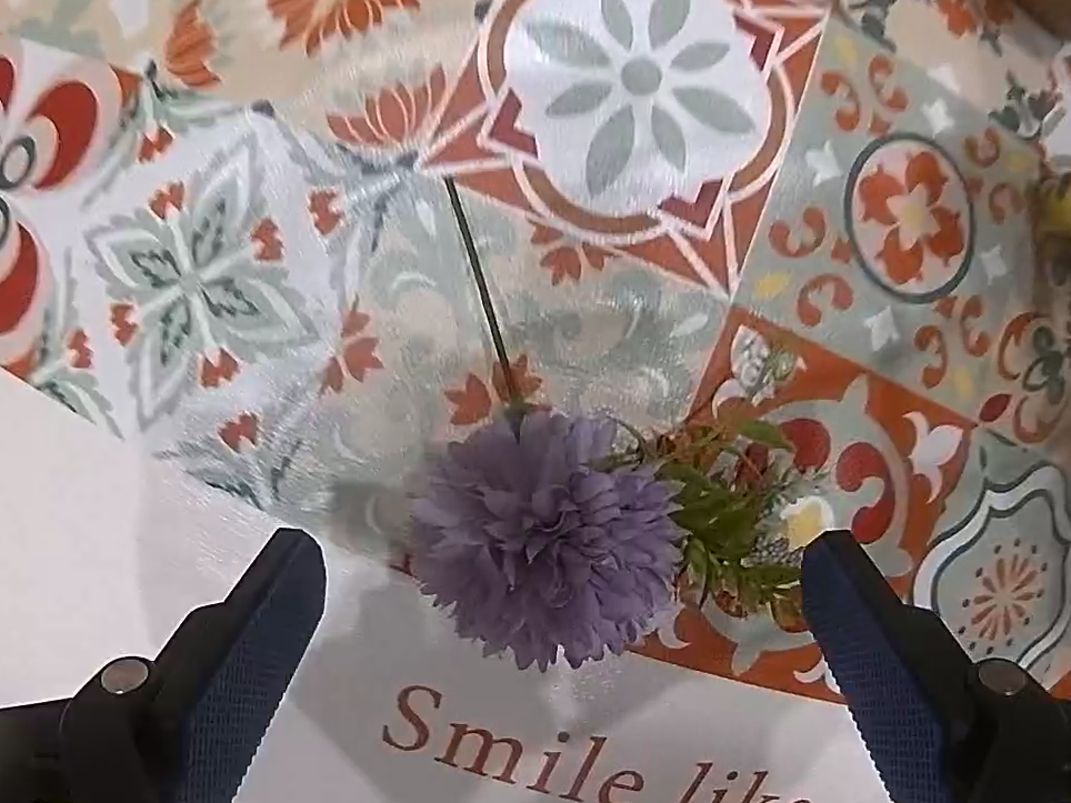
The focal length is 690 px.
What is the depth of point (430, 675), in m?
0.176
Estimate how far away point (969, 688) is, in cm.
6.8
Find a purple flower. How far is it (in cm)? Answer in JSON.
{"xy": [548, 550], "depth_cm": 12.7}
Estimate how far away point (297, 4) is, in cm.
16.9
